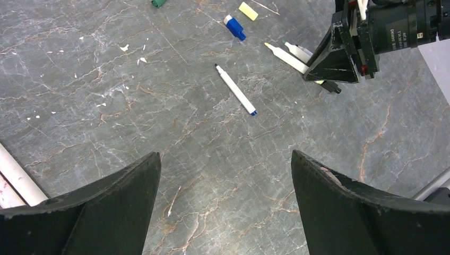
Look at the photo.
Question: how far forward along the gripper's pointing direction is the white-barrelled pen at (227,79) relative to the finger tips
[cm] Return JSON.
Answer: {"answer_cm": 16.5}

